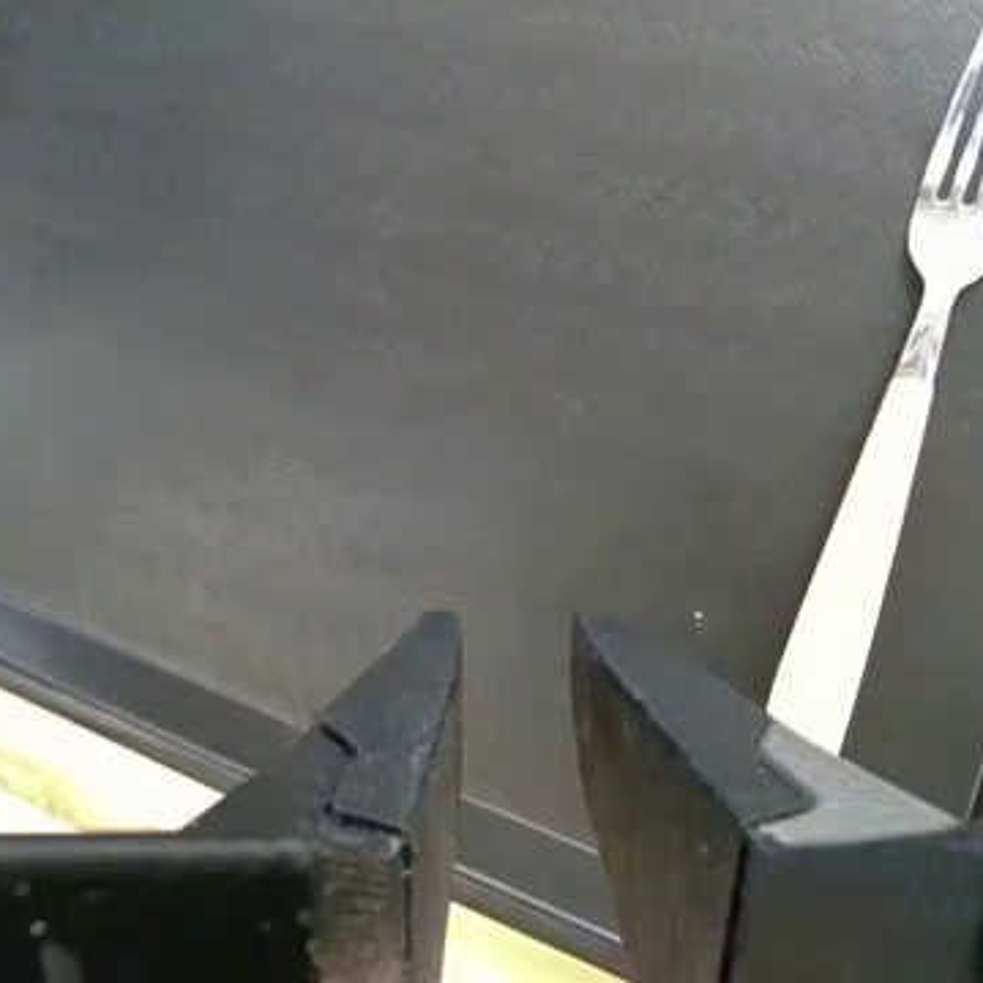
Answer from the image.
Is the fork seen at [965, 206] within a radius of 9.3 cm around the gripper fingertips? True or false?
False

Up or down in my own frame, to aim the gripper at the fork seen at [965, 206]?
Up

